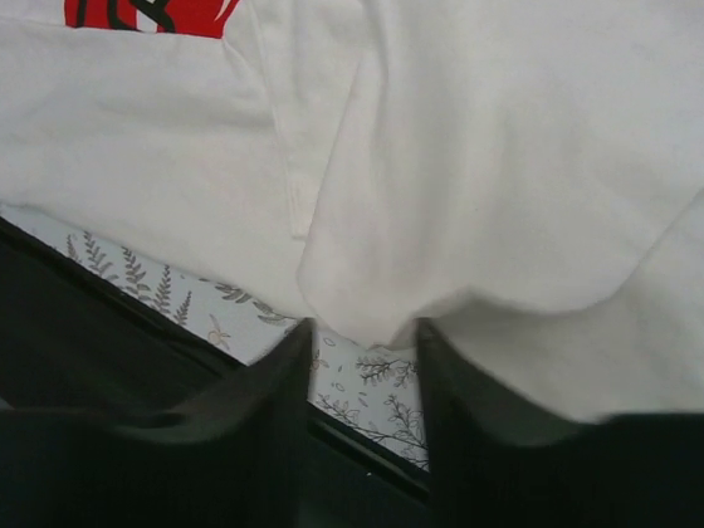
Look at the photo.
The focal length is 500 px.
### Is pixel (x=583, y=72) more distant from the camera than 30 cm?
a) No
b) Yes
a

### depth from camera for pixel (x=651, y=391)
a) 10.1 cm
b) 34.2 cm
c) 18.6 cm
c

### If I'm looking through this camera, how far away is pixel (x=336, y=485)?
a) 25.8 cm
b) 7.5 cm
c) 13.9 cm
a

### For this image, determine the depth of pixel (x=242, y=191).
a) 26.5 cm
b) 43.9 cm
a

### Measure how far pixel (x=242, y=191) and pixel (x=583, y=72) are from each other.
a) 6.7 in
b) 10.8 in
a

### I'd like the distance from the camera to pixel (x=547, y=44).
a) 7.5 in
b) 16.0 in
a

